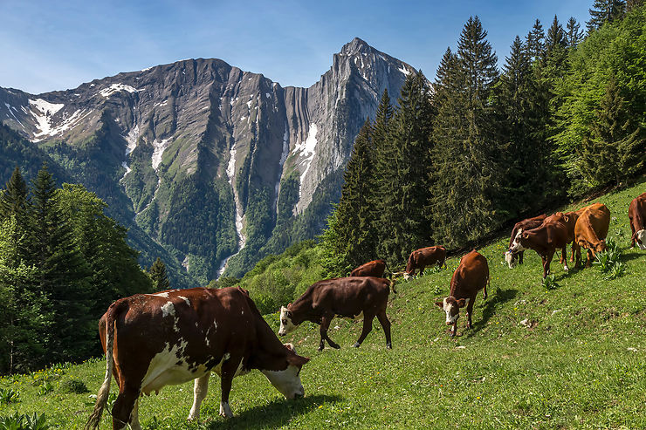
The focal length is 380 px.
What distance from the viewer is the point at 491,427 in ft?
21.0

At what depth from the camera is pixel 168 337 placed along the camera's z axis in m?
7.45

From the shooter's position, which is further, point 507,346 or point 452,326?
point 452,326

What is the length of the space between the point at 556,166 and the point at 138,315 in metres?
48.9

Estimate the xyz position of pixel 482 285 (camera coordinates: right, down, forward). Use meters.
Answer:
(7.82, 3.47, 18.53)

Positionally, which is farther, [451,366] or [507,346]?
[507,346]

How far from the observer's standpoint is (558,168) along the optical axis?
46.1 m

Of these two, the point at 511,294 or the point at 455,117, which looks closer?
the point at 511,294

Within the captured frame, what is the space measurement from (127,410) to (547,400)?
25.4 feet

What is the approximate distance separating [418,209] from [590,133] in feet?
66.6

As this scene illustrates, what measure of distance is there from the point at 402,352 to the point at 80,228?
51616 millimetres

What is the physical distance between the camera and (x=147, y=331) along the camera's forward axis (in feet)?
23.7

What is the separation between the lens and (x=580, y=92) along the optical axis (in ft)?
144

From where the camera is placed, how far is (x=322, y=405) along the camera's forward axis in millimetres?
8609

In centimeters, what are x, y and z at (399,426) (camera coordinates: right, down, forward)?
(142, 394, 702)

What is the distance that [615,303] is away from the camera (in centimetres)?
1370

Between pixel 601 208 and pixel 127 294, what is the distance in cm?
6126

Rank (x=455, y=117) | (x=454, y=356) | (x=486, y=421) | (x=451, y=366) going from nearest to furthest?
(x=486, y=421) → (x=451, y=366) → (x=454, y=356) → (x=455, y=117)

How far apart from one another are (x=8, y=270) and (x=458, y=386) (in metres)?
41.8

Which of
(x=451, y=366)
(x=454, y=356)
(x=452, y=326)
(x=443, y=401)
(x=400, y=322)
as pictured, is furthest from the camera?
(x=400, y=322)

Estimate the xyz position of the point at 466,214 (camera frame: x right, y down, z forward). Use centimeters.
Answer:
(1618, -10, 4256)

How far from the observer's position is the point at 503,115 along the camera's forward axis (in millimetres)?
46844

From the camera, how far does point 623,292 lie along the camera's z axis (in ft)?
46.3
